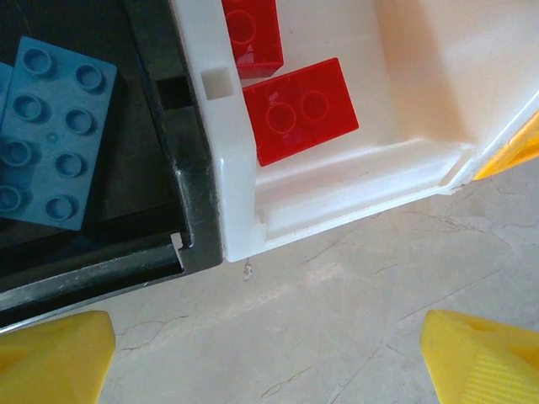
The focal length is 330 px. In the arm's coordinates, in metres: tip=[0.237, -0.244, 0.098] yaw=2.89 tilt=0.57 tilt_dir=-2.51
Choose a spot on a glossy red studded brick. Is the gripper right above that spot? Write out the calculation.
Glossy red studded brick: at (300, 109)
Where the gripper would land: (205, 269)
Offset right in the image ≈ 0.032 m
Offset up in the image ≈ 0.073 m
Image right, in the arm's axes = (cos(yaw), sin(yaw)) = (cos(2.89), sin(2.89)) = (-0.969, 0.249)
Image up, in the arm's axes = (-sin(yaw), cos(yaw)) = (-0.249, -0.969)
Move = offset right · image right + offset up · image up = 0.032 · (-0.969, 0.249) + 0.073 · (-0.249, -0.969) = (-0.049, -0.063) m
Goal = tip + move = (0.237, -0.244) + (-0.049, -0.063) = (0.188, -0.307) m
Distance to move = √((-0.049)² + (-0.063)²) = 0.080 m
Lined up (within 0.02 m)? 0.080 ≥ 0.02, so no
